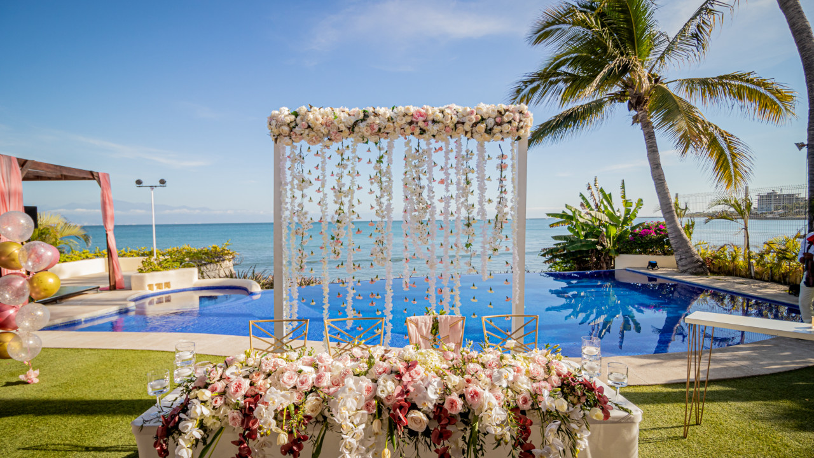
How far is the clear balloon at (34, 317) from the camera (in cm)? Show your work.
Endpoints: (15, 317), (50, 317)
True size ≈ 28.5 cm
Size in the image = 50 − 15 = 35 px
Focal length ≈ 350 px
Depth = focal length × true size ÷ size in the image = 350 × 28.5 ÷ 35 = 285.0 cm
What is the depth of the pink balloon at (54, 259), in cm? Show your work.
Endpoints: (51, 245), (46, 270)
True size ≈ 22.4 cm
Size in the image = √((51 − 46)² + (270 − 245)²) = 25 px
Depth = focal length × true size ÷ size in the image = 350 × 22.4 ÷ 25 = 313.6 cm
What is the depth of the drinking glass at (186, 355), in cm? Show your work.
Endpoints: (184, 340), (184, 366)
True size ≈ 13.2 cm
Size in the image = 366 − 340 = 26 px
Depth = focal length × true size ÷ size in the image = 350 × 13.2 ÷ 26 = 177.7 cm
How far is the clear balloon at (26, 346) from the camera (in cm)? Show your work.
Endpoints: (7, 347), (41, 347)
True size ≈ 28.1 cm
Size in the image = 41 − 7 = 34 px
Depth = focal length × true size ÷ size in the image = 350 × 28.1 ÷ 34 = 289.3 cm
